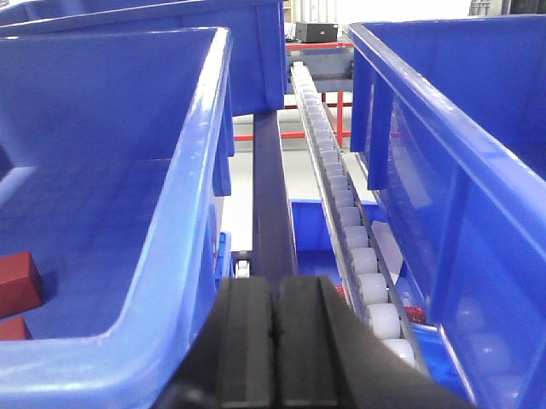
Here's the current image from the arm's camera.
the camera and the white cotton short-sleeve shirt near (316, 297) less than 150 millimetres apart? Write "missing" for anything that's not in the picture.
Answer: missing
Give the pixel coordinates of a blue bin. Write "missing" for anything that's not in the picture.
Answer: (192, 171)
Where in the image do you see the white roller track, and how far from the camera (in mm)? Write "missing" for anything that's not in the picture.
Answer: (349, 221), 472 millimetres
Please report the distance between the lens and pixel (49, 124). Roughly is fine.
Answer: Looks like 545 millimetres.
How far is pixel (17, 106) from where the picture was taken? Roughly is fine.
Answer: Estimated at 532 millimetres.
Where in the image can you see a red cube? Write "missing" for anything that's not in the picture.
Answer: (18, 282)
